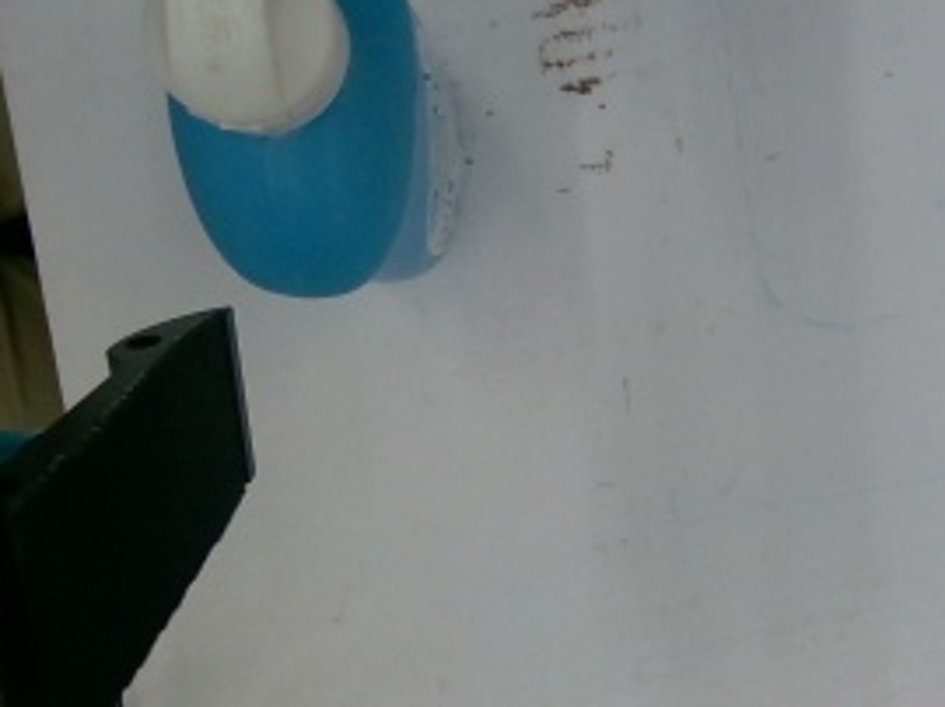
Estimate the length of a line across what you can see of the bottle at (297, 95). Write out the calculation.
Physical size ≈ 5.4 cm
Opposite edges: (173, 126), (425, 65)
Size in pixels = √((425 - 173)² + (126 - 65)²) = 259 px
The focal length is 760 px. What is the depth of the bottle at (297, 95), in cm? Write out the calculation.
Depth = focal length · physical size / size in pixels = 760 · 5.4 / 259 = 15.8 cm
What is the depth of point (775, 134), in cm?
31.8
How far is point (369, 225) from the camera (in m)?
0.17
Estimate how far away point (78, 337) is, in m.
0.32
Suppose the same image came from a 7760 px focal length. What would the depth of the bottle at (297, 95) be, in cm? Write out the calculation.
Depth = focal length · physical size / size in pixels = 7760 · 5.4 / 259 = 161.8 cm
